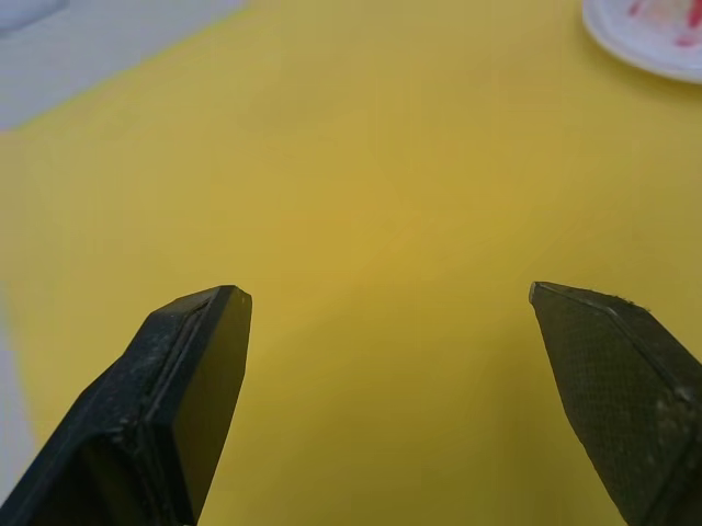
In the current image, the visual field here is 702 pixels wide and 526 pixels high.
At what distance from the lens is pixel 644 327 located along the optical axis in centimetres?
6.9

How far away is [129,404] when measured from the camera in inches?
2.25

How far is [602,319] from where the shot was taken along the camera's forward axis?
0.238ft

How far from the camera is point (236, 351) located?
0.088 metres

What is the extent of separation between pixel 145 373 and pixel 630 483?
74mm

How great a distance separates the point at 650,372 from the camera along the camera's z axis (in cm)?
6.2

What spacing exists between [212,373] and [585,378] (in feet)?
0.213

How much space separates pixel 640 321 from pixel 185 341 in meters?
0.073

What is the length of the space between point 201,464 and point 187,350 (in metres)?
0.018

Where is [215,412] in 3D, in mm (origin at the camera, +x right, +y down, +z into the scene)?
(-23, 25, 73)

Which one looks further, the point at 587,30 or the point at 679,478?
the point at 587,30

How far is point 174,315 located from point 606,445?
7.6 centimetres

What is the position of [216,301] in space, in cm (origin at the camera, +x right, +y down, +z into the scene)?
(-2.5, 0.7, 8.0)

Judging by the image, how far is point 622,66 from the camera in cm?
19.4

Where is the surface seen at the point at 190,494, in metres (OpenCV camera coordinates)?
(-0.024, 0.033, 0.063)

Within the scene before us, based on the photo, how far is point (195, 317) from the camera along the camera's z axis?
74mm

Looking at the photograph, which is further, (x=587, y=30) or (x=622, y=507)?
(x=587, y=30)

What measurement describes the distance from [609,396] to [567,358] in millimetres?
14

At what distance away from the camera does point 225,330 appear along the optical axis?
0.260ft

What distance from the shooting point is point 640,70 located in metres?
0.189
